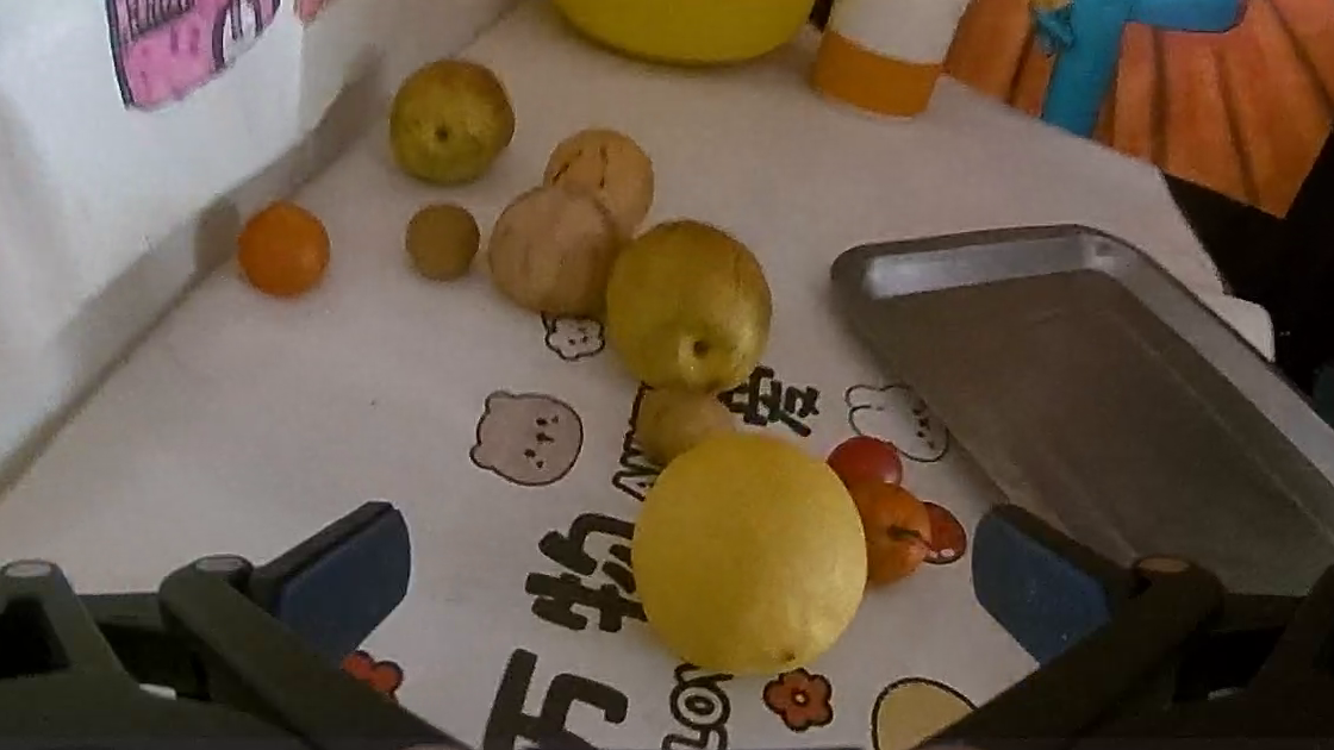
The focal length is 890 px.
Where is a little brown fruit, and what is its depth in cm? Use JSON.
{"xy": [443, 243], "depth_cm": 30.4}
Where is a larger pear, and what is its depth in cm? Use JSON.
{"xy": [691, 302], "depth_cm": 26.3}
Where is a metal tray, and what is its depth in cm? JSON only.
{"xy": [1138, 413], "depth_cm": 33.6}
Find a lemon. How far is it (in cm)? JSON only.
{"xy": [750, 568], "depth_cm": 18.6}
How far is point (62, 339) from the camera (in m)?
0.209
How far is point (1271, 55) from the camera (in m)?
0.782
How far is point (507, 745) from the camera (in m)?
0.178
